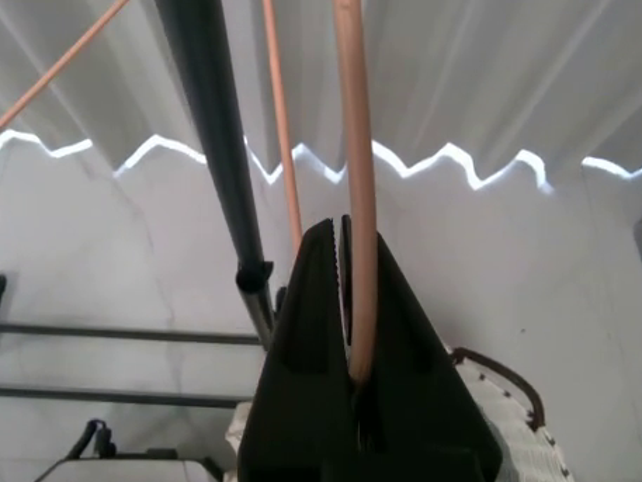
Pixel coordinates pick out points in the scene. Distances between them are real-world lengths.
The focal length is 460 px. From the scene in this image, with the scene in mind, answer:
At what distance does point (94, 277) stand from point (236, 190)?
101.1 cm

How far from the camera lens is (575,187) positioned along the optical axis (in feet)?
4.149

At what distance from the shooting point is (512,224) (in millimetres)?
1222

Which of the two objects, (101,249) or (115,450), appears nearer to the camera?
(115,450)

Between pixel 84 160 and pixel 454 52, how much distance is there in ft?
3.181

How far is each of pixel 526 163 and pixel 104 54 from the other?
3.587ft

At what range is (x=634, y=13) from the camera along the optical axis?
78.8cm

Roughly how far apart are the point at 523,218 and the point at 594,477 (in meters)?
0.628

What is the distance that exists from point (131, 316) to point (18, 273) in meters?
0.315

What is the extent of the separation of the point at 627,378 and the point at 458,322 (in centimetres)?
42.1

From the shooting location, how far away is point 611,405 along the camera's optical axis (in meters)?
1.083

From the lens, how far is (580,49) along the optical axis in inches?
34.20

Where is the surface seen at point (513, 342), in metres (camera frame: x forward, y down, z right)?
(1.121, 0.247, 0.468)

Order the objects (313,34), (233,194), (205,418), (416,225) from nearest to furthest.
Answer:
(233,194) → (313,34) → (205,418) → (416,225)

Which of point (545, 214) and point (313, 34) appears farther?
point (545, 214)

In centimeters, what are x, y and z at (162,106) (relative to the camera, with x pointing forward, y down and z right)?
(107.1, -32.5, -38.3)

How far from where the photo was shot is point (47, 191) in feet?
3.833

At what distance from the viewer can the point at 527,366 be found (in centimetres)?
110.2

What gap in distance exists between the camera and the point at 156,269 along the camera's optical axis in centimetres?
111.9

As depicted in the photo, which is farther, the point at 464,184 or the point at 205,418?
the point at 464,184

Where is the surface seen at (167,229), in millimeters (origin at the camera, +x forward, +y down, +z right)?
(1157, -29, -399)

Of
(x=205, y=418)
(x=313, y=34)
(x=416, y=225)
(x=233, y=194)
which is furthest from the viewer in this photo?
(x=416, y=225)

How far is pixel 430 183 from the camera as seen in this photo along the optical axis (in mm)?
1249
